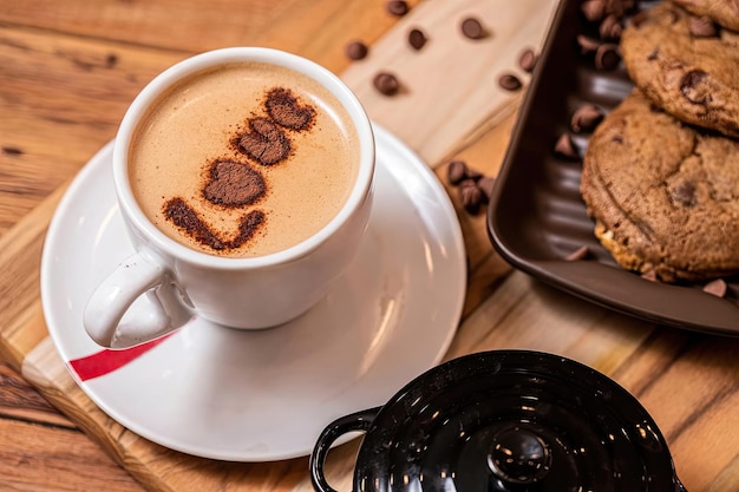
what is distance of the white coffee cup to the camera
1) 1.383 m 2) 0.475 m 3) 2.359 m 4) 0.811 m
2

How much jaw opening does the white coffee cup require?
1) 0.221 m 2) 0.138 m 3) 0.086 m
3

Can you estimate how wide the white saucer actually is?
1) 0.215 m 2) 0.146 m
2

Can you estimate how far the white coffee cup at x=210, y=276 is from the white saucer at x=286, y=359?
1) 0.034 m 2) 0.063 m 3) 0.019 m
2

